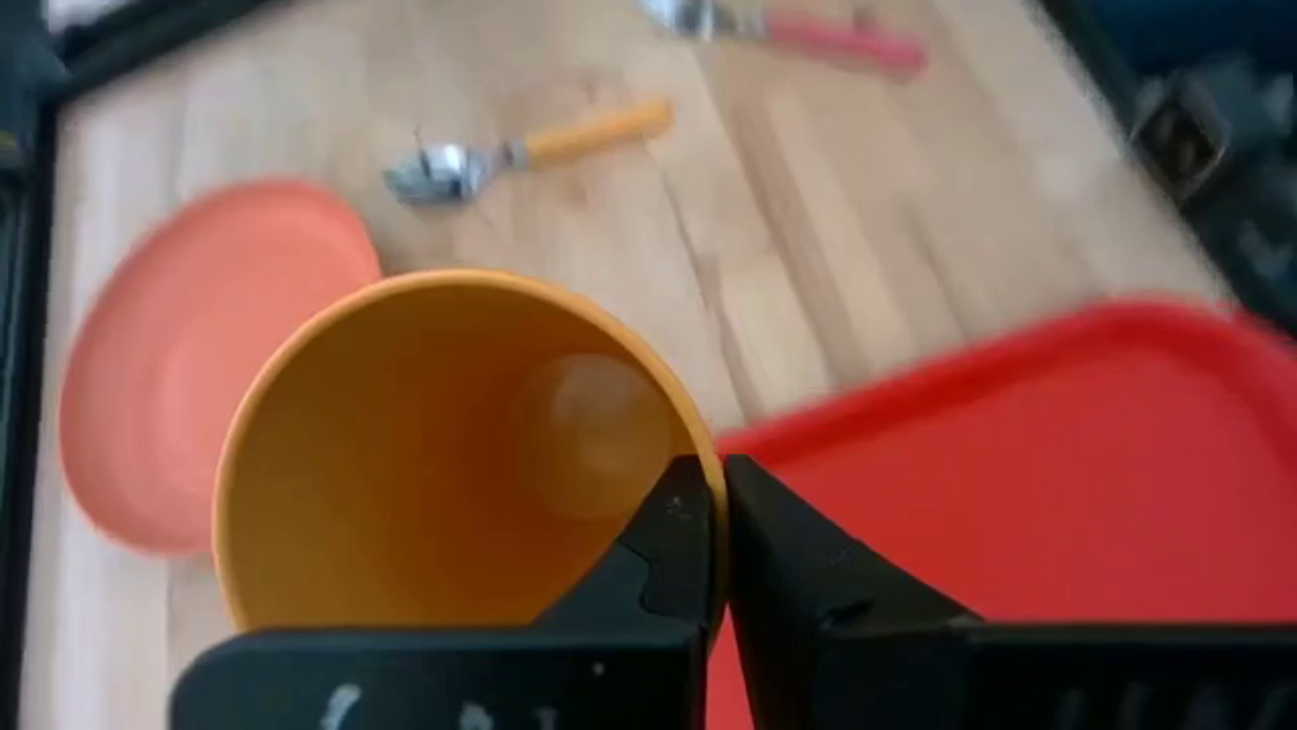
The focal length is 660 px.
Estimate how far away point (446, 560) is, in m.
0.140
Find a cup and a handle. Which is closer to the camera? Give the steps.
Cup: at (467, 422), depth ≈ 15.1 cm
Handle: at (637, 122), depth ≈ 41.2 cm
Comparison: 15.1 < 41.2
Closer: cup
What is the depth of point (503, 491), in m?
0.161
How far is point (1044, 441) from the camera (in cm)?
30.5
